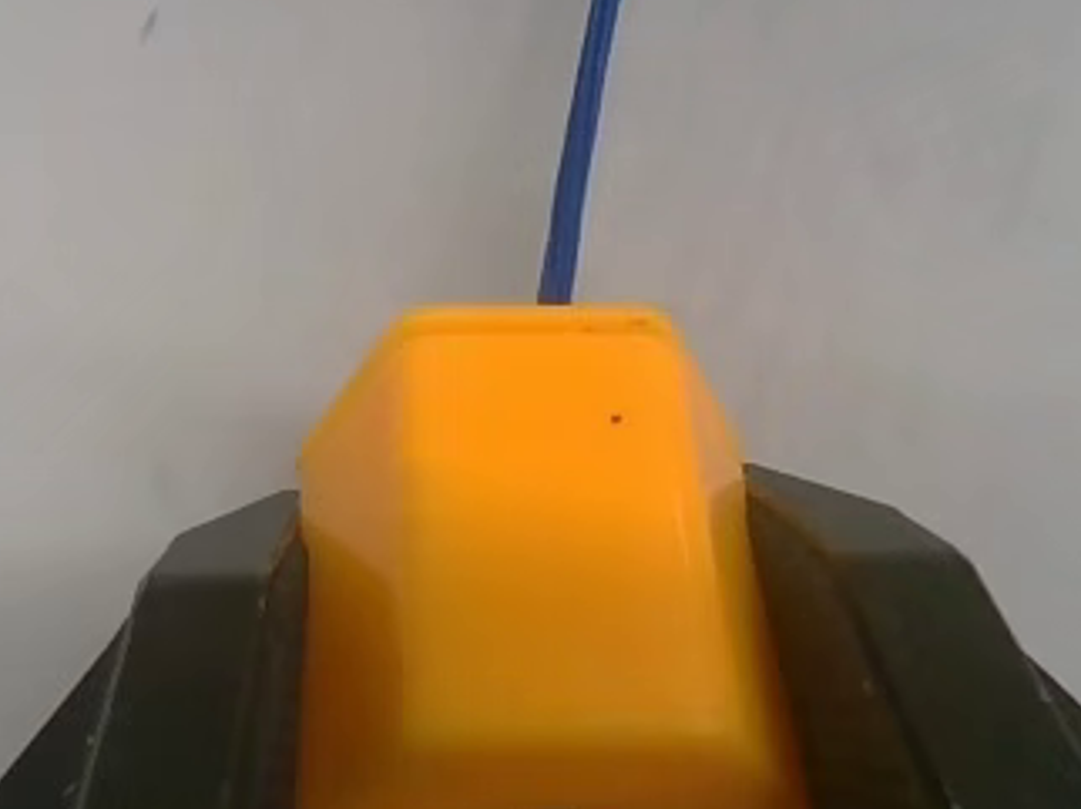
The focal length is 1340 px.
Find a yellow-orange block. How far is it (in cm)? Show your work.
Location: (532, 619)
Edge pixels: (310, 621), (760, 621)
Apparent size = 760 − 310 = 450 px
Physical size ≈ 2.8 cm
Depth = focal length × physical size ÷ apparent size = 1340 × 2.8 ÷ 450 = 8.3 cm
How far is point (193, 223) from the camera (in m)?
0.119
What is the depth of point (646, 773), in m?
0.074
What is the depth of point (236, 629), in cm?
7.3
